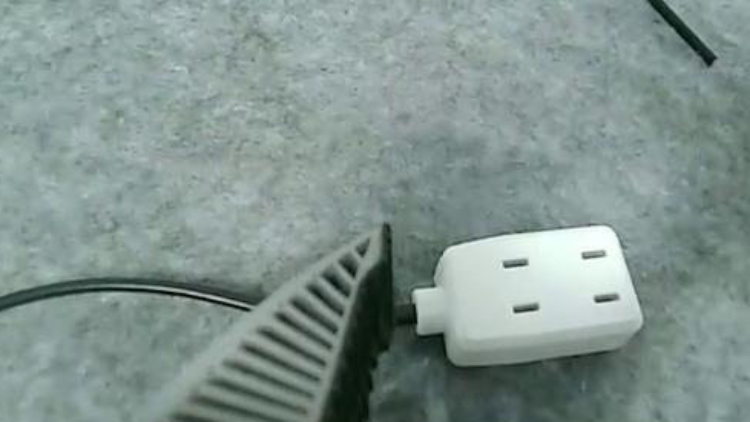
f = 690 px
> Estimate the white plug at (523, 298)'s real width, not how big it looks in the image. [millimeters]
32 millimeters wide.
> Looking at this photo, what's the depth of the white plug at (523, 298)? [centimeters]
17.4 centimeters, roughly.
